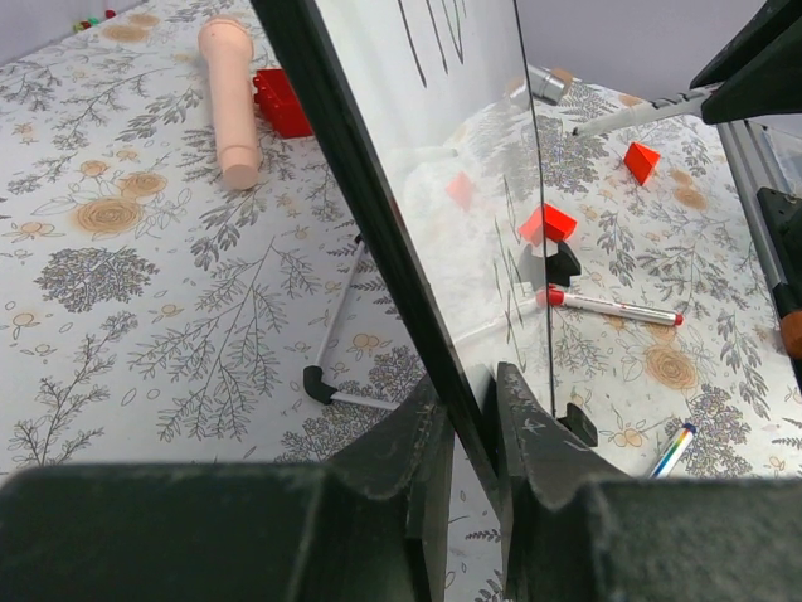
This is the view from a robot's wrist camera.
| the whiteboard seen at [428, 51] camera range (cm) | 10.9 |
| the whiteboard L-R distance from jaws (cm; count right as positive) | -0.9 |
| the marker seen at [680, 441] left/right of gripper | right |
